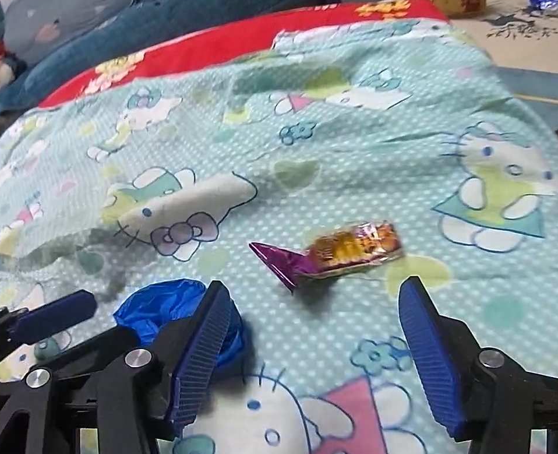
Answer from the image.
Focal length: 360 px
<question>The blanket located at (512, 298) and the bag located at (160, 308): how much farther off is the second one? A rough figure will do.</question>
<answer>3 cm</answer>
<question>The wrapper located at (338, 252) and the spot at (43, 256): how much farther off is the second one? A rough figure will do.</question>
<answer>6 cm</answer>
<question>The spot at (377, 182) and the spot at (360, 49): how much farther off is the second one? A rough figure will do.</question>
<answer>11 cm</answer>
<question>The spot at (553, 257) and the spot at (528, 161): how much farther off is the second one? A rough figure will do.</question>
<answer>4 cm</answer>
